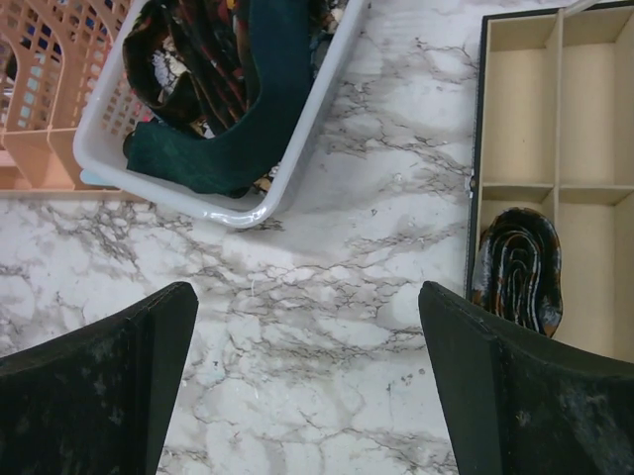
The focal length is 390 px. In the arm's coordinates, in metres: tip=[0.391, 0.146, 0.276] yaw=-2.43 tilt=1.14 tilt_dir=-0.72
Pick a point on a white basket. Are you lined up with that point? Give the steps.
White basket: pixel (198, 203)
Going straight down, the gripper lands at: (392, 319)
Gap right in the picture ≈ -0.157 m
Gap up in the picture ≈ 0.103 m
Picture right, in the arm's axes = (cos(yaw), sin(yaw)) = (cos(-2.43), sin(-2.43)) = (-0.757, -0.653)
Picture up, in the arm's axes = (-sin(yaw), cos(yaw)) = (0.653, -0.757)
Move = gap right × picture right + gap up × picture up = -0.157 × (-0.757, -0.653) + 0.103 × (0.653, -0.757) = (0.186, 0.025) m
Goal = tip + move = (0.391, 0.146) + (0.186, 0.025) = (0.577, 0.171) m
Distance to move = √(0.186² + 0.025²) = 0.188 m
Lined up (within 0.02 m)? 0.188 ≥ 0.02, so no
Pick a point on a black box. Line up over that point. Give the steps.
Black box: pixel (518, 99)
Going straight down, the gripper lands at: (392, 319)
Gap right in the picture ≈ 0.138 m
Gap up in the picture ≈ 0.208 m
Picture right, in the arm's axes = (cos(yaw), sin(yaw)) = (cos(-2.43), sin(-2.43)) = (-0.757, -0.653)
Picture up, in the arm's axes = (-sin(yaw), cos(yaw)) = (0.653, -0.757)
Move = gap right × picture right + gap up × picture up = 0.138 × (-0.757, -0.653) + 0.208 × (0.653, -0.757) = (0.031, -0.248) m
Goal = tip + move = (0.391, 0.146) + (0.031, -0.248) = (0.422, -0.102) m
Distance to move = √(0.031² + (-0.248)²) = 0.250 m
Lined up already (within 0.02 m)? 0.250 ≥ 0.02, so no
